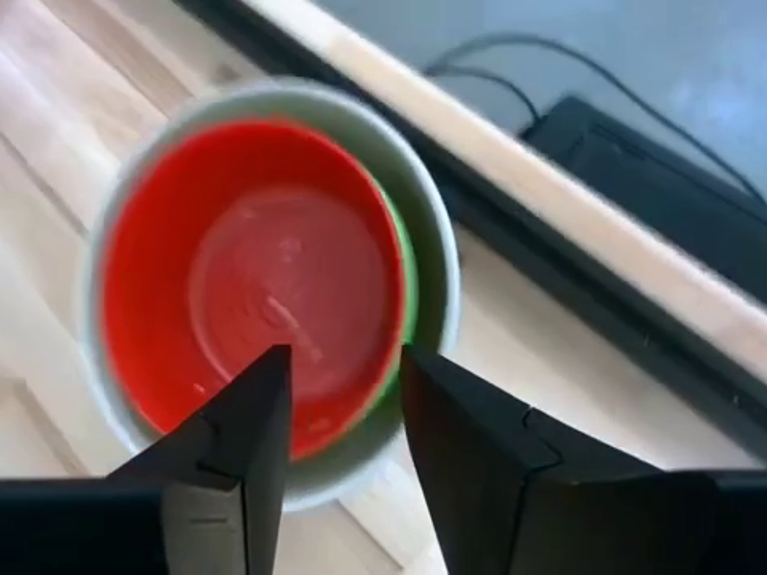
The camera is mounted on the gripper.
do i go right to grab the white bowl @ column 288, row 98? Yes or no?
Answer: no
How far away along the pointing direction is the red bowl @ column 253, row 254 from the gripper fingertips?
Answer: 120 millimetres in the pointing direction.
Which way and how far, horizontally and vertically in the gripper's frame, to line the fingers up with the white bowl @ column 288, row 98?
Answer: Go 18 millimetres left and 54 millimetres up.
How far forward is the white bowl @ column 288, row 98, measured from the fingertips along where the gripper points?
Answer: Looks like 99 millimetres.
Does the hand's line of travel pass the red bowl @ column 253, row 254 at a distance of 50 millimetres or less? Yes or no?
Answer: yes
